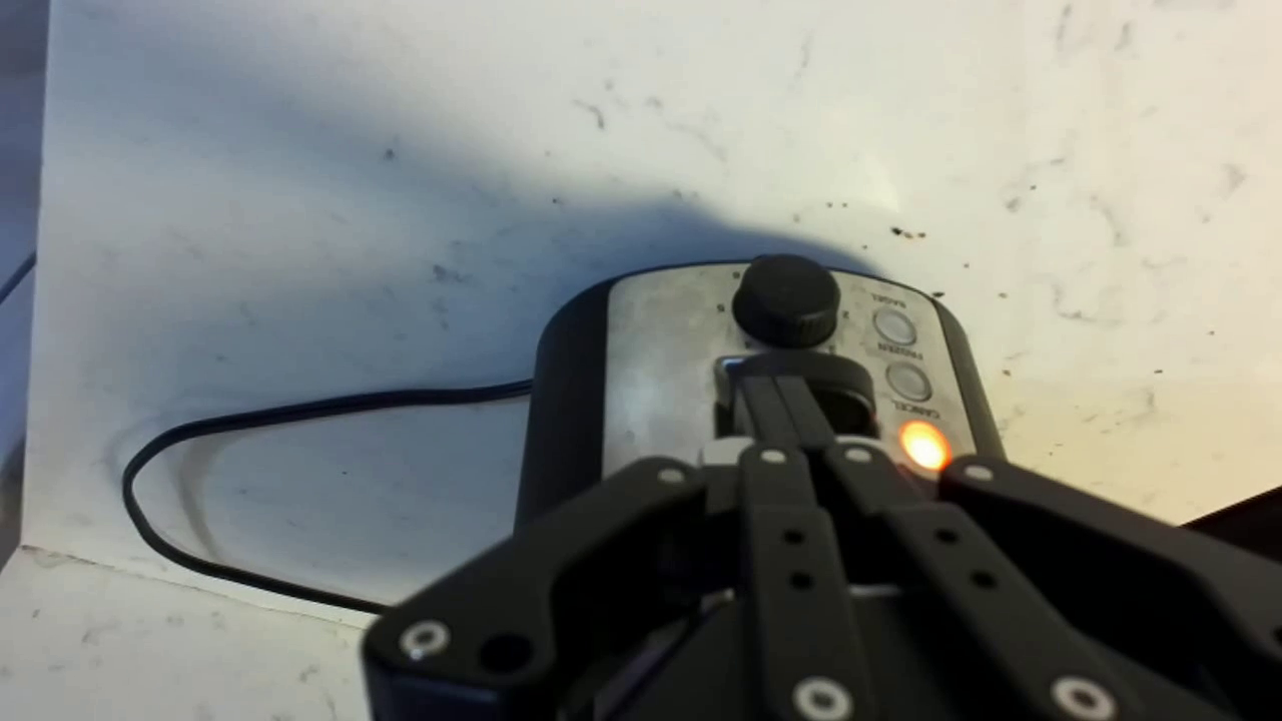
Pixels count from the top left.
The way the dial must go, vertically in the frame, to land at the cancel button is down.
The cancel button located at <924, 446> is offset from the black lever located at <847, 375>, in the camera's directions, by 0.018 meters right, 0.018 meters down and 0.006 meters back.
